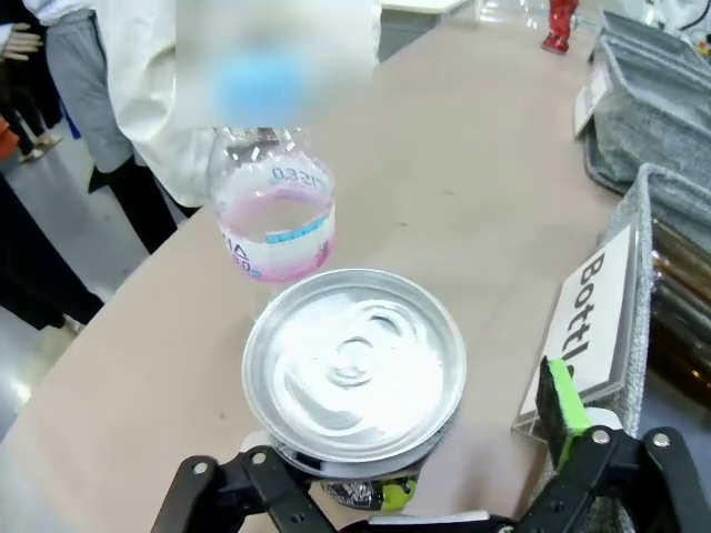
For my lab report, what is the width of the pink label, in mm? Use a full sentence.
Answer:
The physical width of the pink label comes out to 50 millimeters.
Which is at less depth: the dented red can or the pink label? Use a full sentence.
Answer:
Looking at the dented red can and the pink label, the camera sits closer to the pink label.
What is the distance between the pink label located at [274, 210] and the dented red can located at [560, 24], measured point to point, in mm? Use a full sentence.
Answer:
In the real scene, the pink label and the dented red can are separated by 712 millimeters, point to point.
